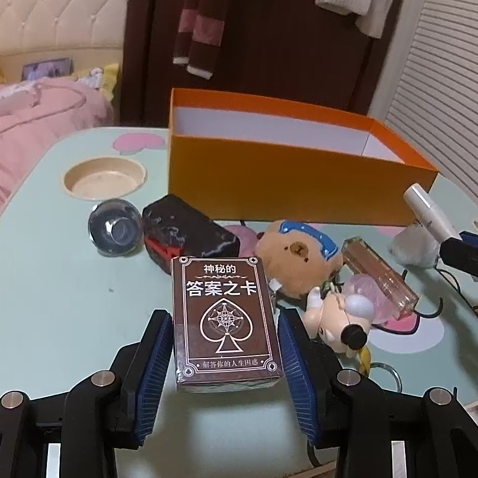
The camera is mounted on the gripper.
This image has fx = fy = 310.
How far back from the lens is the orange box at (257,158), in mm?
about 199 mm
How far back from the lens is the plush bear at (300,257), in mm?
about 172 mm
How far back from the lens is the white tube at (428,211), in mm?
about 179 mm
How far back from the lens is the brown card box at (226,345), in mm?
about 106 mm
